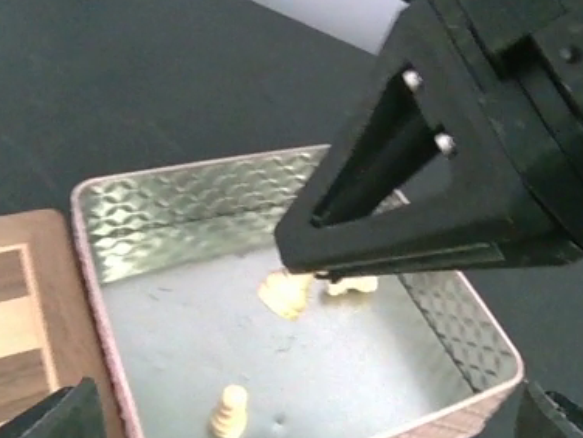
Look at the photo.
1. Let me know the depth of the point at x=358, y=184. Reply in plain English.
Depth: 17.8 cm.
2. please estimate depth for the point at x=313, y=249
Reply in plain English.
The camera is 17.0 cm from the point at x=313, y=249.
3. When you look at this picture and think about how far things are from the camera, which would you say is nearer, the point at x=476, y=403 or the point at x=374, y=47? Reply in plain English.
Pretty sure it's the point at x=476, y=403.
4. How far apart, point to point, are the point at x=84, y=73 and the point at x=313, y=249? Reply in plain English.
Around 33.9 cm, point to point.
5. What depth would a depth sensor at the camera report for the point at x=48, y=187? Reply in plain English.
Looks like 36.1 cm.
6. Are the camera and the point at x=84, y=73 separated by more than 100 cm? Answer yes or no.
No.
